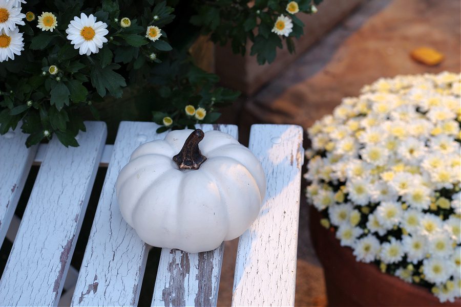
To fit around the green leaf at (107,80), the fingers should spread 37 mm.
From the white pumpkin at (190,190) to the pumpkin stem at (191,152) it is 44 mm.
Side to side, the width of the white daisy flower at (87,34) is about 41 mm.
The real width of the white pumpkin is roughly 149 mm.
